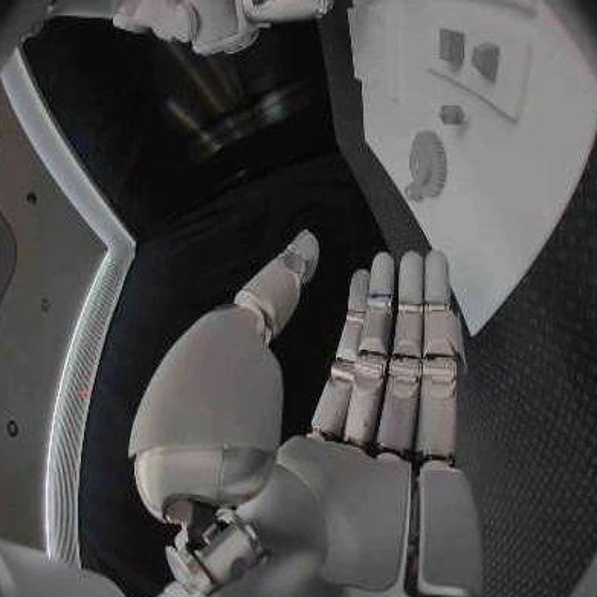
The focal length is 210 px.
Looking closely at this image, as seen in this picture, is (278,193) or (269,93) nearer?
(269,93)

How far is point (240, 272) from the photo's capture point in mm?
1510

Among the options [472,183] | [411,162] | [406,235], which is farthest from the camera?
[406,235]

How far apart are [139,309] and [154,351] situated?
1.773 ft

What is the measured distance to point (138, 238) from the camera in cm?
206.3

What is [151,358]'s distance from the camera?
145.2 cm

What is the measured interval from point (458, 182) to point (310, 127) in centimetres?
162.2

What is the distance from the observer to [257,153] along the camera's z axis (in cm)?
159.3

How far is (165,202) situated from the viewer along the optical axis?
5.827 ft

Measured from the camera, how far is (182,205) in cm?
188.9

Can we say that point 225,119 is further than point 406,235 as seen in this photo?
Yes

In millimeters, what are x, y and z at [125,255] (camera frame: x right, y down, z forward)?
(-2048, -450, 1973)

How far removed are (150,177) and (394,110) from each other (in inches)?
78.78

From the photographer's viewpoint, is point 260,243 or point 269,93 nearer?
point 269,93

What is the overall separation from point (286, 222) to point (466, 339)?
1497 millimetres

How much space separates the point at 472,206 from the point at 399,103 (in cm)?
15.8

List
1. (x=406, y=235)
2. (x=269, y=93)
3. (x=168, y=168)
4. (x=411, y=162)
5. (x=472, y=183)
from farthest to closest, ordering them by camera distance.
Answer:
(x=168, y=168)
(x=269, y=93)
(x=406, y=235)
(x=411, y=162)
(x=472, y=183)

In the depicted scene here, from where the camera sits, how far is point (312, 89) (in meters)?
1.151

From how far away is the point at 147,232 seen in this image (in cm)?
204.8

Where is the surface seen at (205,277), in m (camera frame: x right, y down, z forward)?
(-0.756, -0.148, 1.598)

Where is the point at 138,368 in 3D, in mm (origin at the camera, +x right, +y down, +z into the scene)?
(-1408, 463, 1459)

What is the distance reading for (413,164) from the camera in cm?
20.1

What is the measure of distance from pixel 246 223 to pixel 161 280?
96.2 centimetres
